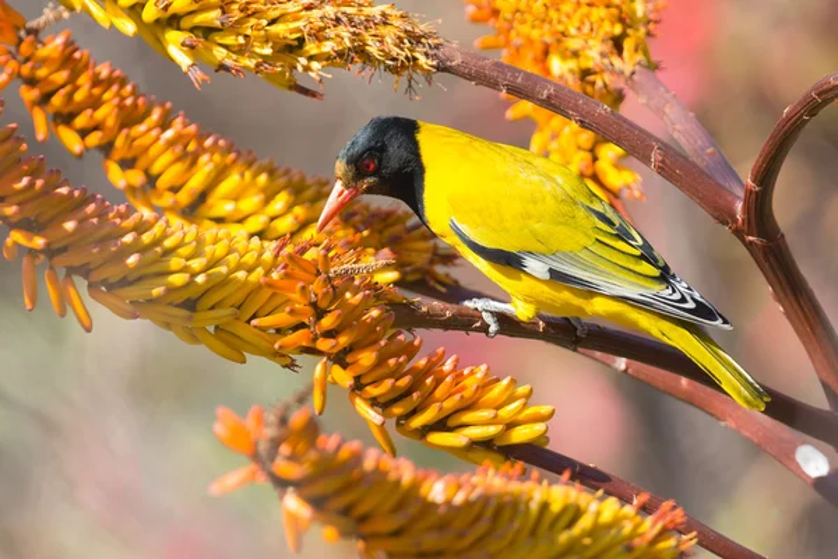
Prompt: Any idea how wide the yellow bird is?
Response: The yellow bird is roughly 0.06 metres across.

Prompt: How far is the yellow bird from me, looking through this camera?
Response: From the lens, the yellow bird is about 0.60 metres away.

